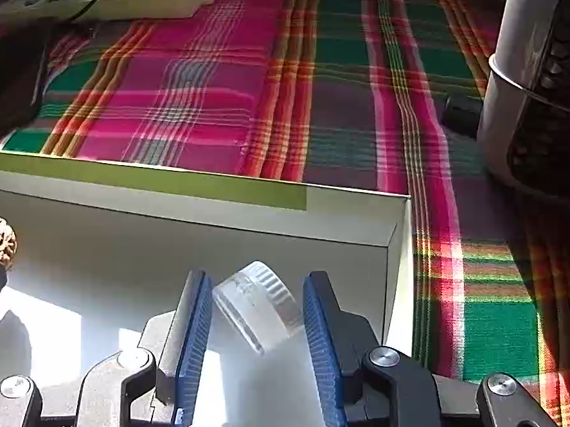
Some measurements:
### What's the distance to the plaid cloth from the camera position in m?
I'd estimate 0.232 m.

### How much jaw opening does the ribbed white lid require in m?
I'd estimate 0.026 m.

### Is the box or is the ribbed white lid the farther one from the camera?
The box is the farther one.

